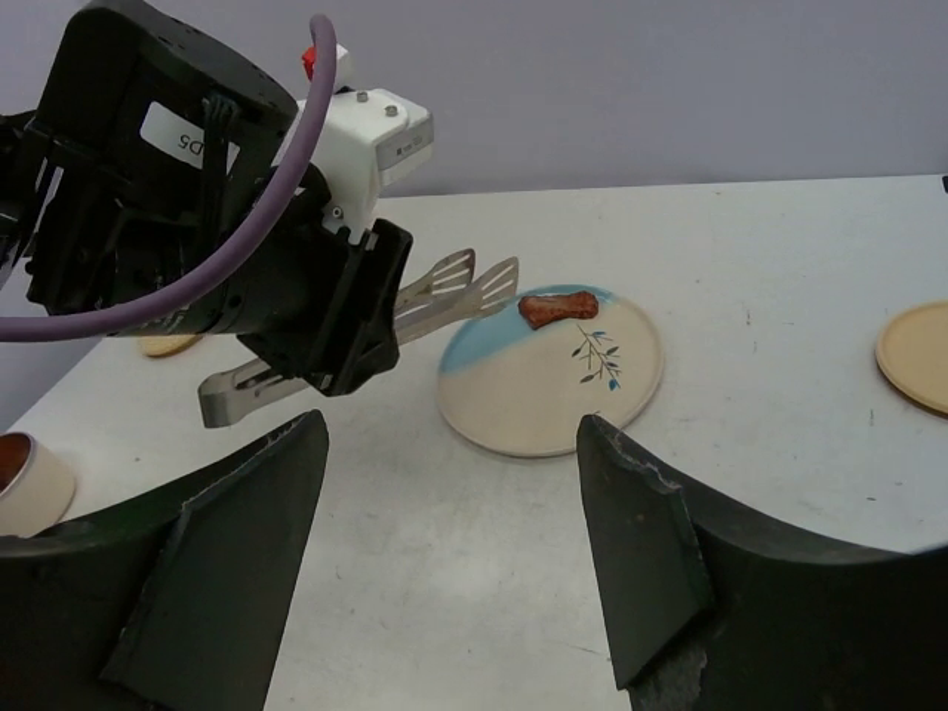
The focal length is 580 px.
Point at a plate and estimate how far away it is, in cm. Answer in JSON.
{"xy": [519, 385], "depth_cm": 52.3}
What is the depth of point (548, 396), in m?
0.51
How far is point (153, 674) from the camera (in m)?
0.07
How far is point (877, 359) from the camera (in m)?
0.44
